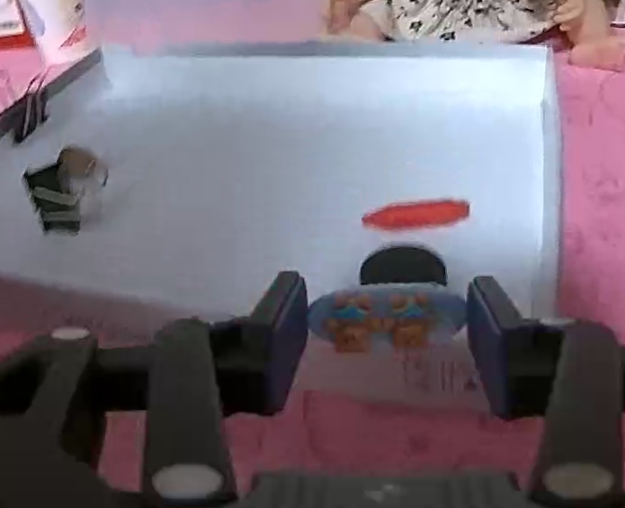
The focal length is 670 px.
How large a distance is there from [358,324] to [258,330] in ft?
0.145

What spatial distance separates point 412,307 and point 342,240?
141 millimetres

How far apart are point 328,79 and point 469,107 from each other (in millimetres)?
87

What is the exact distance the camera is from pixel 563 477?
61 mm

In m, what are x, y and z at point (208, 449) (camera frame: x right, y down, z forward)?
(-0.011, 0.021, 0.068)

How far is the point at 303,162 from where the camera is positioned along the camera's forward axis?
1.106 ft

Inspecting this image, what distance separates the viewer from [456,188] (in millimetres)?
303

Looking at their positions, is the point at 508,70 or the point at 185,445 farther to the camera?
the point at 508,70

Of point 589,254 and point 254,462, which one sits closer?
point 254,462

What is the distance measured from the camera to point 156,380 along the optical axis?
8.2cm

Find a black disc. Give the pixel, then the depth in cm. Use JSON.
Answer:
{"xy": [403, 265], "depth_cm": 25.8}

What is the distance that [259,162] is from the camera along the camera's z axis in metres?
0.343

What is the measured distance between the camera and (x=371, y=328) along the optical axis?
147 mm

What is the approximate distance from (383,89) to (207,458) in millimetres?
339

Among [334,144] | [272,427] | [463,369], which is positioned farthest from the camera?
[334,144]

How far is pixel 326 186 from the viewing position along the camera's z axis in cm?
31.7

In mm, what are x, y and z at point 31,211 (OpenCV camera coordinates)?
(-148, -17, 333)

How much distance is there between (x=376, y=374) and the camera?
8.11 inches
